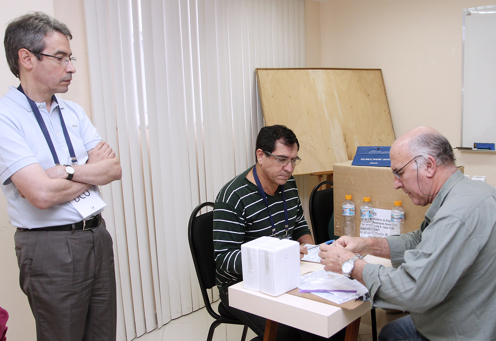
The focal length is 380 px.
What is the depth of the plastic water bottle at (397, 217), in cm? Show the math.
Endpoints: (397, 200), (397, 235)
Physical span ≈ 19.1 cm
Span in the image = 235 − 200 = 35 px
Distance = focal length × physical span / span in the image = 380 × 19.1 / 35 = 207.4 cm
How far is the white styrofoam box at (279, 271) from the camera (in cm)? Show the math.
Endpoints: (279, 239), (279, 295)
Physical span ≈ 19.3 cm
Span in the image = 295 − 239 = 56 px
Distance = focal length × physical span / span in the image = 380 × 19.3 / 56 = 131.0 cm
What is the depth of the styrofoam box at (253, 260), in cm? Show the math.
Endpoints: (264, 236), (244, 288)
Physical span ≈ 20.0 cm
Span in the image = √((264 − 244)² + (288 − 236)²) = 56 px
Distance = focal length × physical span / span in the image = 380 × 20.0 / 56 = 135.7 cm
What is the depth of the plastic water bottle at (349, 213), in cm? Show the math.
Endpoints: (348, 194), (348, 236)
Physical span ≈ 25.3 cm
Span in the image = 236 − 194 = 42 px
Distance = focal length × physical span / span in the image = 380 × 25.3 / 42 = 228.9 cm
